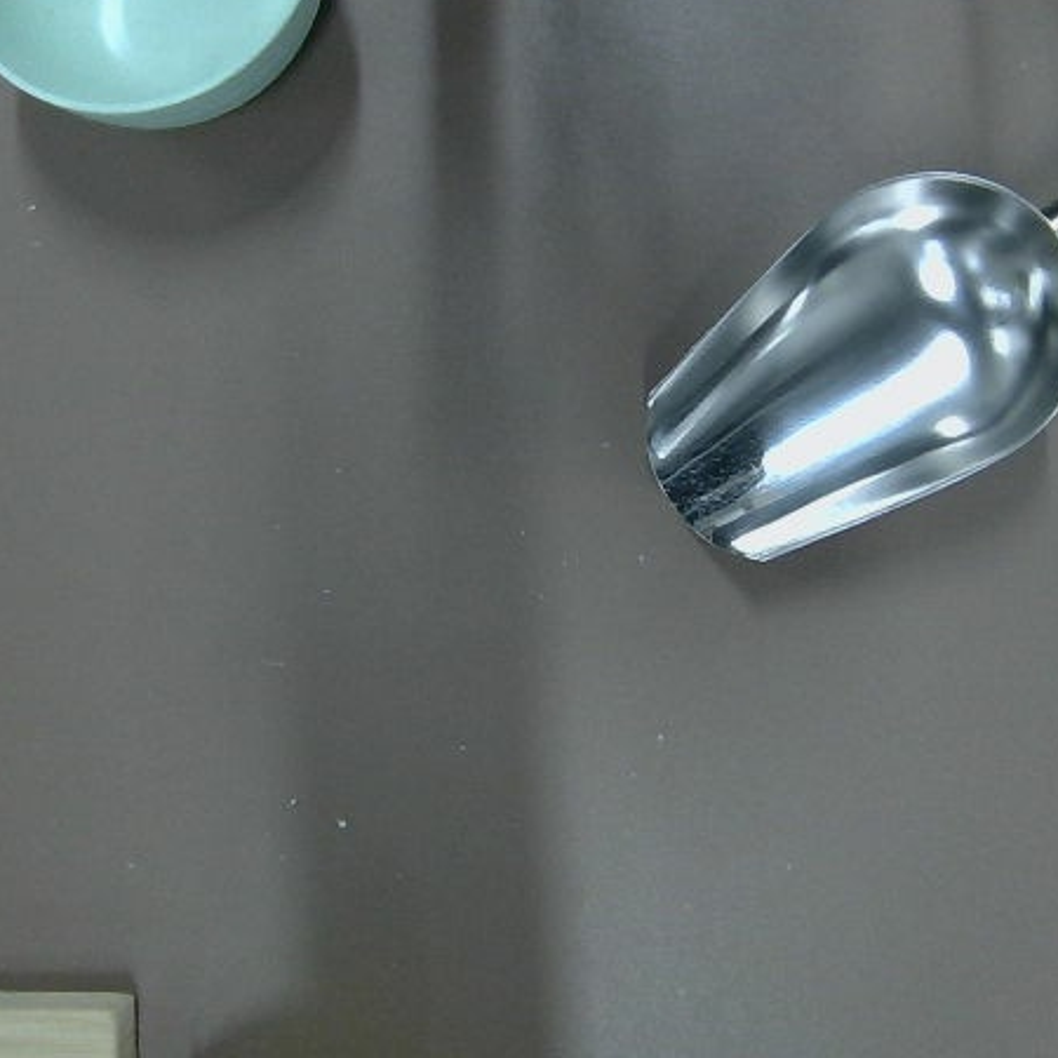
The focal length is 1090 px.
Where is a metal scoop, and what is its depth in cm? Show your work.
Position in the image: (911, 342)
Endpoints: (932, 174), (1052, 414)
Size in pixels = sqrt((1052 - 932)**2 + (414 - 174)**2) = 268 px
Actual size ~ 8.5 cm
Distance = focal length * actual size / size in pixels = 1090 * 8.5 / 268 = 34.6 cm
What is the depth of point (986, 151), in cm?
38.8
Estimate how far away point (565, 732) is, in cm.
38.2
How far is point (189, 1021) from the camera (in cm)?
38.4
